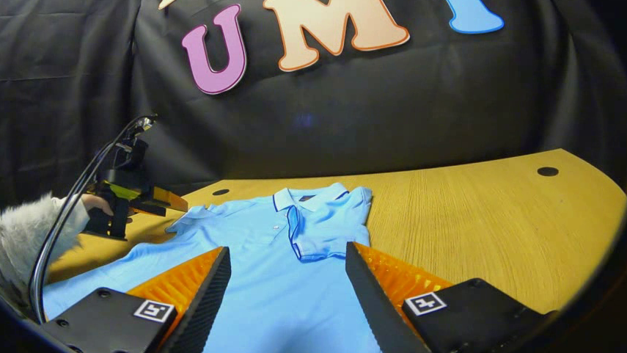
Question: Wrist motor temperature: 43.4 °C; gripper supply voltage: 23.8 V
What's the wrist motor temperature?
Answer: 43.4 °C

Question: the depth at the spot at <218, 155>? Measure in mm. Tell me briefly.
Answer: The spot at <218, 155> appears at a camera distance of 771 millimeters.

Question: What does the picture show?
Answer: A light blue polo shirt lies on a wooden table between two gripper fingers, with another hand-held gripper at the left and large colourful letters on a black cloth behind.

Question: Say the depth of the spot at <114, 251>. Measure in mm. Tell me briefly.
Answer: The spot at <114, 251> appears at a camera distance of 318 millimeters.

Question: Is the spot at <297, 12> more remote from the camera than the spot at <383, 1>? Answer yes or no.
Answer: Yes.

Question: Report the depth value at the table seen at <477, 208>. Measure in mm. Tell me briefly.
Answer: The table seen at <477, 208> is at a depth of 312 millimeters.

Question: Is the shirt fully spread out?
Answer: No, it is partly folded, with one side turned over on itself.

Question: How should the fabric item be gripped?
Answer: Gently, by an edge or corner

